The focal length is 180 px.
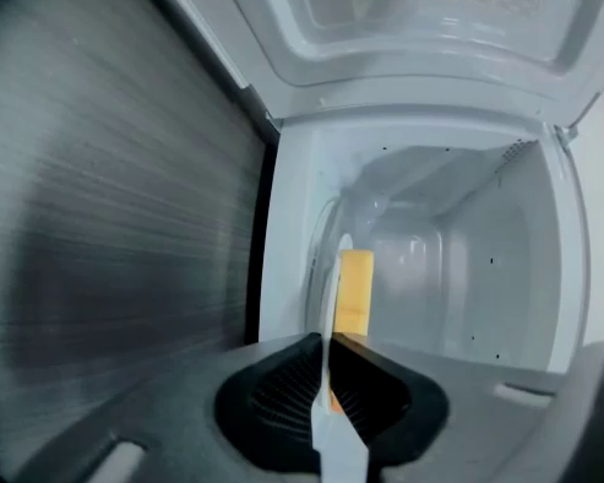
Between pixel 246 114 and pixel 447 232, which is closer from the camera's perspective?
pixel 246 114

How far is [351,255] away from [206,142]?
0.114 m

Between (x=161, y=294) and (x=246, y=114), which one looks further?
(x=246, y=114)

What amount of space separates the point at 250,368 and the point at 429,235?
354 mm

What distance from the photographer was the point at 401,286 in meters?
0.307

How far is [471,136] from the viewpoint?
92mm

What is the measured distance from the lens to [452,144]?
0.354 ft

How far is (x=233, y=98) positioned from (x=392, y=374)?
18.5 cm

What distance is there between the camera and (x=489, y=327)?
0.477ft

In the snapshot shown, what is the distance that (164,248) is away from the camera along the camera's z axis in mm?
83

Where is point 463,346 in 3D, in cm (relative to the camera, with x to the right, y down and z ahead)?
(23.2, 15.7, 18.6)

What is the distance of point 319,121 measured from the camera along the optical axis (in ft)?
0.406

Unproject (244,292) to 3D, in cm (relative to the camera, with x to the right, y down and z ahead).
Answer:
(-4.5, 3.9, 13.8)

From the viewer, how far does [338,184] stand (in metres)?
0.201

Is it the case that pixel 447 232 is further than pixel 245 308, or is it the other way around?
pixel 447 232

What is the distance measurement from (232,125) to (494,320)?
0.330 metres

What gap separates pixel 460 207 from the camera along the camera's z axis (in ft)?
0.714

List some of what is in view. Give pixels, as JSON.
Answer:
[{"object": "white plate", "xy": [343, 460]}]
